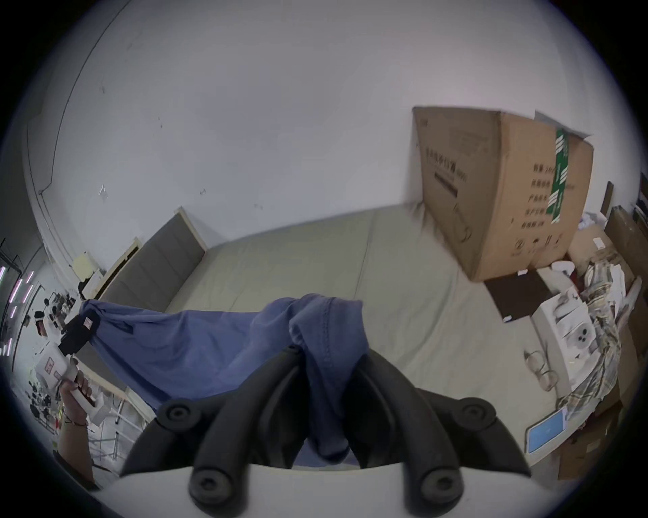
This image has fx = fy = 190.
> is the camera less than 180 centimeters away from the spot at pixel column 283, row 143
Yep.
> Between the spot at pixel column 302, row 271 and the spot at pixel column 457, row 178, which is at greater depth? Reply in plain English.
The more distant is the spot at pixel column 302, row 271.
> Could you figure out which of the spot at pixel column 218, row 245 and the spot at pixel column 395, row 362 is farther away? Reply in plain English.
That's the spot at pixel column 218, row 245.
> Is the spot at pixel column 466, row 279 farther from the camera than the spot at pixel column 317, row 271?
Nope.
> Estimate how far the spot at pixel column 218, row 245 lies from the spot at pixel column 302, row 271 in the physical scene. Roughly is fine. Reply in plain English.
roughly 87 centimeters
